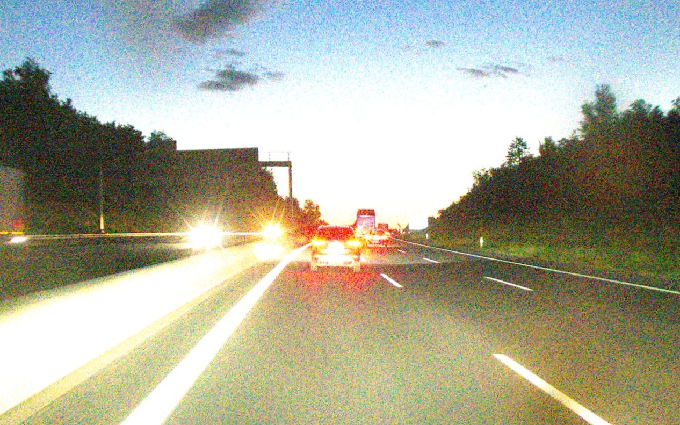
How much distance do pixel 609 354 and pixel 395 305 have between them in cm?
723

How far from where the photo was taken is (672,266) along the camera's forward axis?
112 feet

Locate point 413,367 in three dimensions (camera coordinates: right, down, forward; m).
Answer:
(0.83, 1.67, 9.79)

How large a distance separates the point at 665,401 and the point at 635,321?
8.04 m

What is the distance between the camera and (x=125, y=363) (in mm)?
9726

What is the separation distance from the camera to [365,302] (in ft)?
60.3

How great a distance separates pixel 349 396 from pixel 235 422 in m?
1.51

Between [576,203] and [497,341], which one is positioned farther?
[576,203]

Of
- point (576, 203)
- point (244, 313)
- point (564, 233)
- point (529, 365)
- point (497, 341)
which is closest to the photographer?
point (529, 365)

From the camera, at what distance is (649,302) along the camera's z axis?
19.7m

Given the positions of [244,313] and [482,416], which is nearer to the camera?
[482,416]

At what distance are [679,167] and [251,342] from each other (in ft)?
140

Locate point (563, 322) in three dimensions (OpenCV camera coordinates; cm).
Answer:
(396, 185, 1540)

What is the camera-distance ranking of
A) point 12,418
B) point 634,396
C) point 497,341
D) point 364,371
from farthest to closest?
1. point 497,341
2. point 364,371
3. point 634,396
4. point 12,418

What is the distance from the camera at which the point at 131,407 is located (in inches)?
292

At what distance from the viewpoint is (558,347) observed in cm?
1183

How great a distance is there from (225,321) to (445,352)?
438cm

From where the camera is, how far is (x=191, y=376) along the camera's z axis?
896 cm

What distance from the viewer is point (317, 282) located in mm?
25383

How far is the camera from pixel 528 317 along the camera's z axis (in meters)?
16.0

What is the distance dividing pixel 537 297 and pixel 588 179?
166 feet

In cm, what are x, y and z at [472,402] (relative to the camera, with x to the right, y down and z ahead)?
(121, 165, 789)
